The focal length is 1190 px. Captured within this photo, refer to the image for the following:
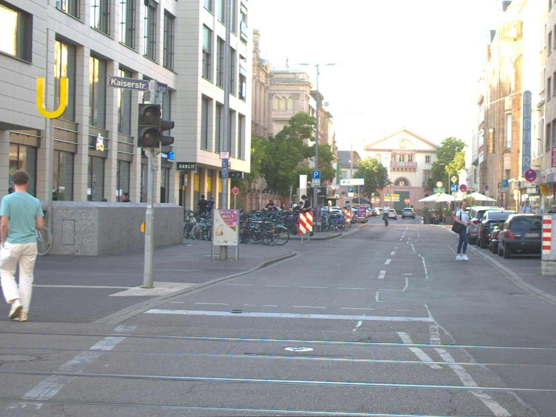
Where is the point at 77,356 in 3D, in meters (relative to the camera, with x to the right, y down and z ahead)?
(-2.09, 1.52, 12.41)

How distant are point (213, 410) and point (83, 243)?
20.9 metres

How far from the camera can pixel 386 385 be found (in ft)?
35.4

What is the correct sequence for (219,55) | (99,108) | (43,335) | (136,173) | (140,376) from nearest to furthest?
(140,376) → (43,335) → (99,108) → (136,173) → (219,55)

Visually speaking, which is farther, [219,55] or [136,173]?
[219,55]

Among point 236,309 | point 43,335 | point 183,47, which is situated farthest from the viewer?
point 183,47

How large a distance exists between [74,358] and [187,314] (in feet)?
14.9

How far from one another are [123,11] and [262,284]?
117 ft

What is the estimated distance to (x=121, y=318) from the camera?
16002 millimetres

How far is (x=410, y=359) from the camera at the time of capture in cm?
1277

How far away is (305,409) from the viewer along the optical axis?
9.50 metres

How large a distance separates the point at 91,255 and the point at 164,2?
3805cm

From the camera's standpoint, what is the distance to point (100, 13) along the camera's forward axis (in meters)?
52.3

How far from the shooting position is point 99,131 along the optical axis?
173 feet

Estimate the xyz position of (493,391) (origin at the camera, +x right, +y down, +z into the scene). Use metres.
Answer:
(1.92, 1.63, 10.61)

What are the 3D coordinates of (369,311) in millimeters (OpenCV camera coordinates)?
(1407, 1569, 18340)

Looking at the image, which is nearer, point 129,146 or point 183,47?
point 129,146

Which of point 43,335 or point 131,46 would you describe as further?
point 131,46

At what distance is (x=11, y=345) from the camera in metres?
13.1

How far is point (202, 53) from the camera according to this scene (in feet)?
235

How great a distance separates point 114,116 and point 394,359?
45.6m

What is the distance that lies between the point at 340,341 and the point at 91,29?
129 feet

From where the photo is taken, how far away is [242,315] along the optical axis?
55.0 feet
